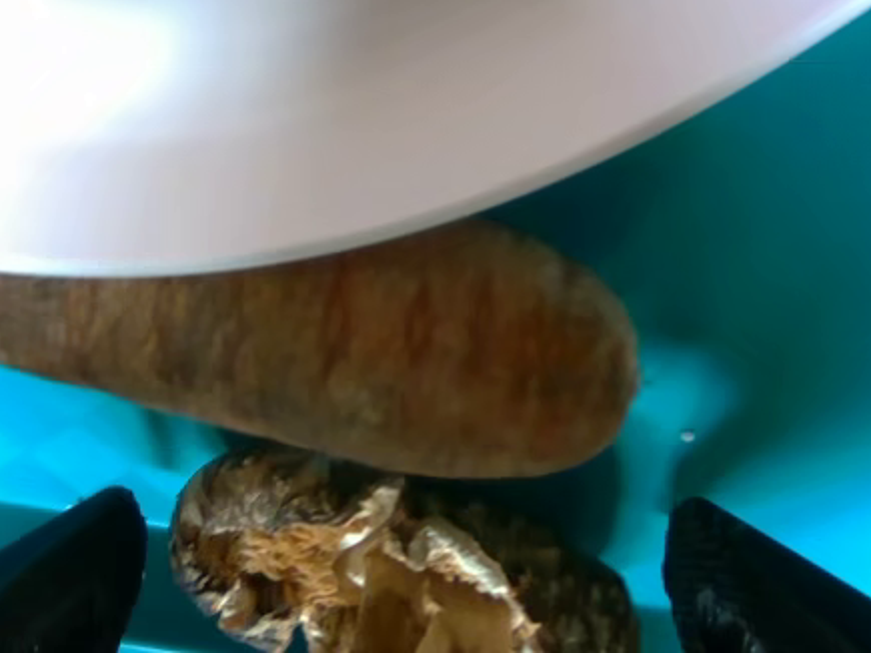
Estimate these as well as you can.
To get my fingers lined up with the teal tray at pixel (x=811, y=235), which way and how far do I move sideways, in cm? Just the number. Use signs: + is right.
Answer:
4.9
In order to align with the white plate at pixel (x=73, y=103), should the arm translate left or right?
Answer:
left
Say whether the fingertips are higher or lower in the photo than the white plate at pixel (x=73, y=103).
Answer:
lower
